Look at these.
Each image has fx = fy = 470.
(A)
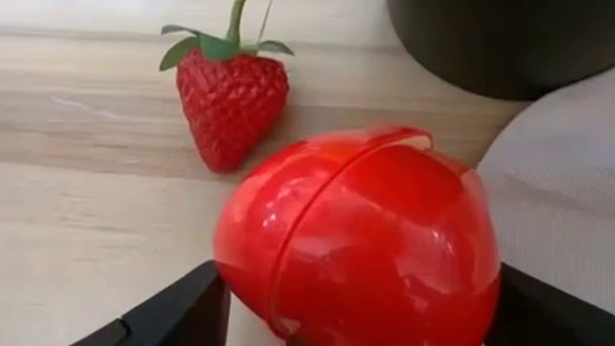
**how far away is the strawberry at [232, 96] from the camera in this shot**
12.8 centimetres, roughly.

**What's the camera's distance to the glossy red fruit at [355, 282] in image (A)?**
Depth: 7.5 centimetres.

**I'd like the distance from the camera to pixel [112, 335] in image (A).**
Somewhere near 6.6 centimetres.

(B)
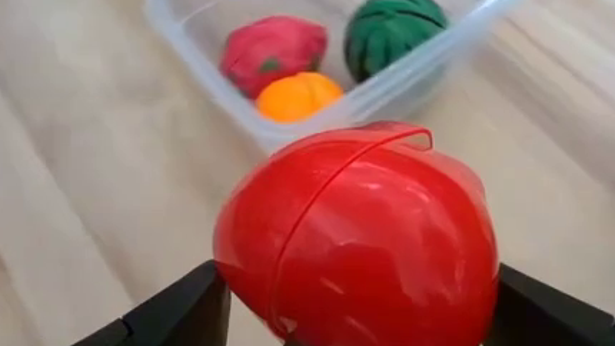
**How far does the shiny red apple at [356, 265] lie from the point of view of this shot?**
Roughly 7.5 centimetres from the viewpoint.

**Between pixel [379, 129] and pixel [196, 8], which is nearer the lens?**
Pretty sure it's pixel [379, 129].

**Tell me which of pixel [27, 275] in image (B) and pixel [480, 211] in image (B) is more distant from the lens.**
Pixel [27, 275] in image (B) sits farther back.

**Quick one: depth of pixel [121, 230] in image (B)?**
About 26.4 centimetres from the camera.

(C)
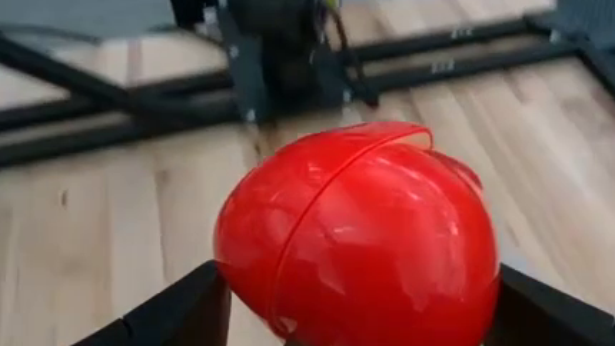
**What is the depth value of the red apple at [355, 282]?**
It's roughly 7.4 centimetres from the lens.

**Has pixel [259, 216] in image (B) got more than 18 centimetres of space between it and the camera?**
no

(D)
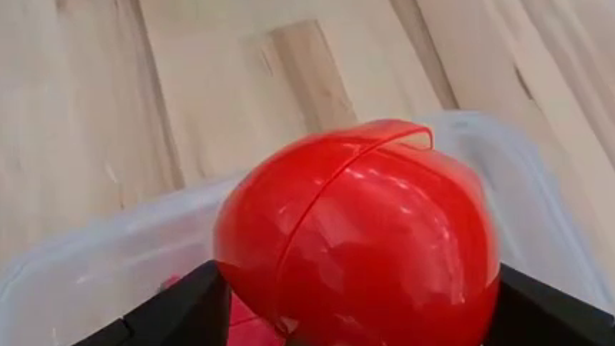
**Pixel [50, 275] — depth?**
Somewhere near 13.9 centimetres.

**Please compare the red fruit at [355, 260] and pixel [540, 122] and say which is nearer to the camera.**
The red fruit at [355, 260] is nearer.

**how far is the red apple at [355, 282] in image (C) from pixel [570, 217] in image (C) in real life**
Just about 44.7 centimetres.

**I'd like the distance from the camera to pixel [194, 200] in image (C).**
It's about 46.4 centimetres away.

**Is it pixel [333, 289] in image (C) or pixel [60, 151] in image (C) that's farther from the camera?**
Pixel [60, 151] in image (C).

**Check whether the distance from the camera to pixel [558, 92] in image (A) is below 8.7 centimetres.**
no

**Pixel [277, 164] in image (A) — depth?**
9.1 centimetres from the camera.

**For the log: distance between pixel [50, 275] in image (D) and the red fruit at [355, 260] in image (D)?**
My estimate is 10.7 centimetres.

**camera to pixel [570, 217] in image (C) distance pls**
Close to 44.4 centimetres.

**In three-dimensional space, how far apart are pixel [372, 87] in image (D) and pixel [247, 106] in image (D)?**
About 6.8 centimetres apart.

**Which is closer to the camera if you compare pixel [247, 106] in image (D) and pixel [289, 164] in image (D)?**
pixel [289, 164] in image (D)

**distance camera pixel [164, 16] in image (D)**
It's about 27.1 centimetres away.

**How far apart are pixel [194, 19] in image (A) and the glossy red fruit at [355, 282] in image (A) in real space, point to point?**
Looks like 13.3 centimetres.

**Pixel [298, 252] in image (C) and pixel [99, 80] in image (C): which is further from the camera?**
Probably pixel [99, 80] in image (C).

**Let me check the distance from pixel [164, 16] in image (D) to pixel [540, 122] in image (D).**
About 21.5 centimetres, straight-line.

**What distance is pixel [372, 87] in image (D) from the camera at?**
Pixel [372, 87] in image (D) sits about 25.0 centimetres away.

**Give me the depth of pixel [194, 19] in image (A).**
I'd say 17.4 centimetres.

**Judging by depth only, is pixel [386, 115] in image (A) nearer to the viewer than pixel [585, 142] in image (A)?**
no

